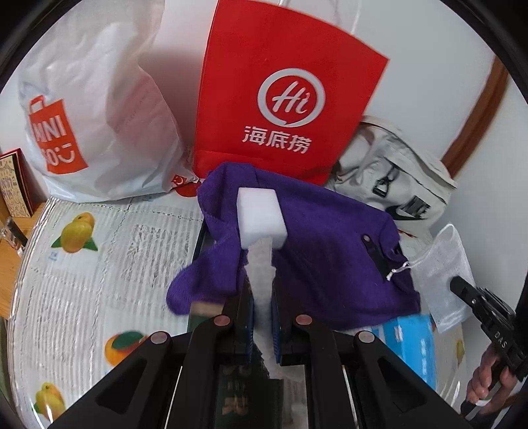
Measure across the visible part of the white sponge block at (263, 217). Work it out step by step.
Real size ≈ 5.3 cm
Edges: (238, 220), (282, 216)
Size in the image = √((282 - 238)² + (220 - 216)²) = 44 px
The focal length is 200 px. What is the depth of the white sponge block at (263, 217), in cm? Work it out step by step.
Distance from the camera = focal length × real size / size in the image = 200 × 5.3 / 44 = 24.1 cm
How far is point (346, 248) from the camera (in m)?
0.302
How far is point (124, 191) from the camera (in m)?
0.215
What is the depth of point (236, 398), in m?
0.108
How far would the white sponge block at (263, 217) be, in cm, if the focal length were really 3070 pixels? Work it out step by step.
Distance from the camera = focal length × real size / size in the image = 3070 × 5.3 / 44 = 369.8 cm
